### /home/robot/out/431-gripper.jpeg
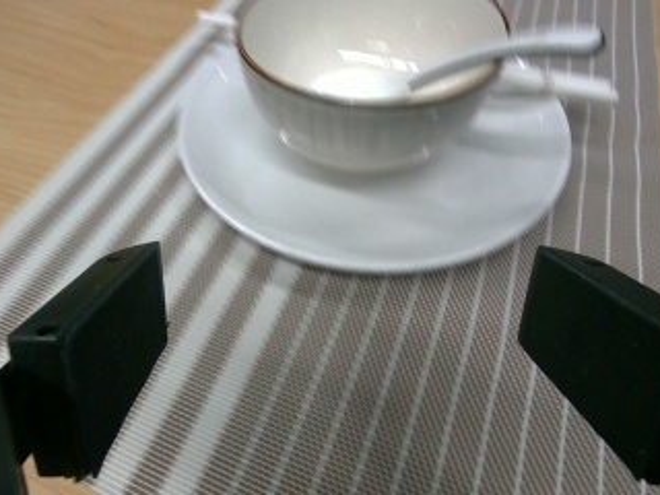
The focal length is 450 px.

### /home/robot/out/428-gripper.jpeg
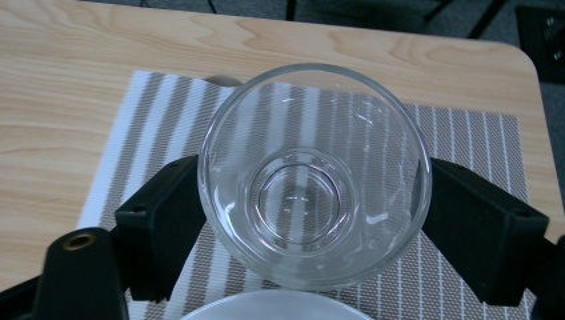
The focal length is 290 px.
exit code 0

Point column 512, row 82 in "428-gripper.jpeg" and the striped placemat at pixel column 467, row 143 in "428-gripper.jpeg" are 3 in apart.
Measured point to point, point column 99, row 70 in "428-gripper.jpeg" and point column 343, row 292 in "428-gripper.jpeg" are 10 in apart.
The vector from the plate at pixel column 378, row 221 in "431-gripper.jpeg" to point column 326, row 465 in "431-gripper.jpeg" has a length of 4 in.
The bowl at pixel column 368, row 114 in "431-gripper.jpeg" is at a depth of 6 in.
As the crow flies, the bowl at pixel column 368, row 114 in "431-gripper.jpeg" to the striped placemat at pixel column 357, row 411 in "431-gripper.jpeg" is 4 in.
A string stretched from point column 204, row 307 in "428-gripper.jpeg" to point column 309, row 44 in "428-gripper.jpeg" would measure 8 in.
